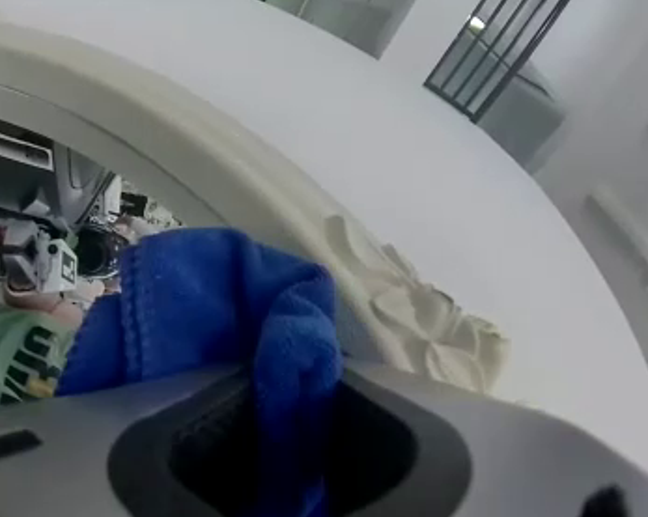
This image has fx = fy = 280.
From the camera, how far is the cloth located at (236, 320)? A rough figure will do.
11 centimetres
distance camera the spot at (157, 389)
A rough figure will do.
7 centimetres
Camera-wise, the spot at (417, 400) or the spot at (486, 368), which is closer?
the spot at (417, 400)
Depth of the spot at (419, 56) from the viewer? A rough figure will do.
191 centimetres
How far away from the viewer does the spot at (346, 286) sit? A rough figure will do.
13 centimetres
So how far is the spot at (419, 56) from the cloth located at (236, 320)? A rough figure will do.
257 centimetres
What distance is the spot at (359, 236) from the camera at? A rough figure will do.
14 centimetres
